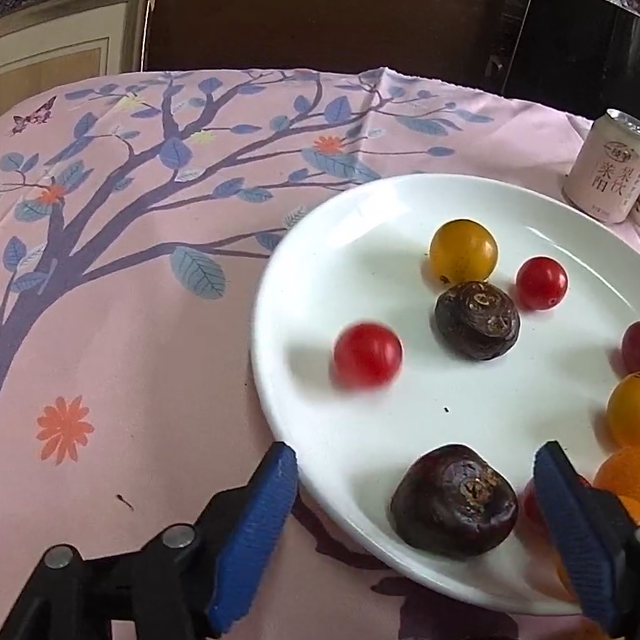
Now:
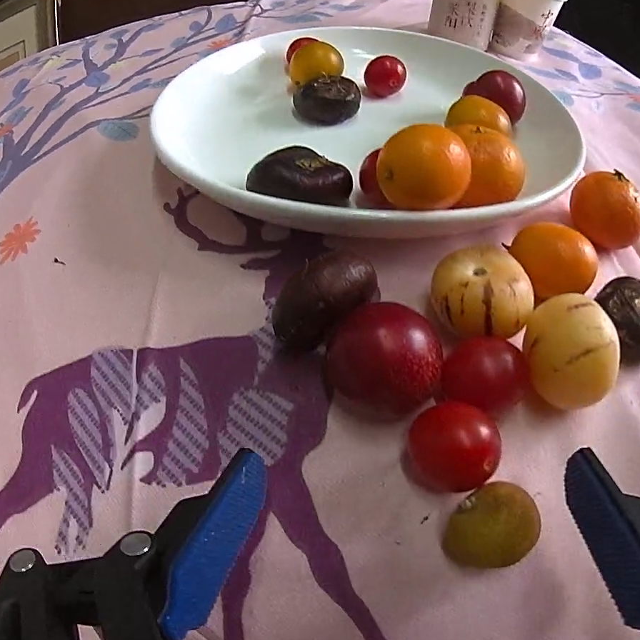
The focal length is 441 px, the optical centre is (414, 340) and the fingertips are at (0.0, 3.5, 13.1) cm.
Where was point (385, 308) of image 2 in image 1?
out of view
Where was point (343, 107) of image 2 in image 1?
[497, 344]
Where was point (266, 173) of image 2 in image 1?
[419, 505]
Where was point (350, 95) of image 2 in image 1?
[510, 331]
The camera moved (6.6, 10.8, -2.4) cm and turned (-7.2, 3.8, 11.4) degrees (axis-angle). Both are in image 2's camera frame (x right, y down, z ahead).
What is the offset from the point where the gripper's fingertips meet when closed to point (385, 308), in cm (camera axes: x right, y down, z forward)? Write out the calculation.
In image 1: out of view, so can't triangulate
Estimated depth ≈ 14.1 cm
Right of the camera = (x - centre x) × depth / focal length = (385 - 414) × 14.1 / 441 = -0.9 cm
Down from the camera = (y - centre y) × depth / focal length = (308 - 340) × 14.1 / 441 = -1.0 cm
Offset = (right, down, depth) - fingertips = (-0.9, -1.0, 14.1) - (0.0, 3.5, 13.1) = (-0.9, -4.5, 1.0) cm
Between the fingers? no
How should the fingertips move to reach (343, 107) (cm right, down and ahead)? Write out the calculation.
In image 1: (497, 344)
Lens distortion: too large to triangulate
Estimated depth ≈ 23.3 cm
Right of the camera ≈ -4.2 cm
Down from the camera ≈ -13.8 cm
Offset = (right, down, depth) - fingertips = (-4.2, -13.8, 23.3) - (0.0, 3.5, 13.1) = (-4.2, -17.3, 10.2) cm
Between the fingers? no
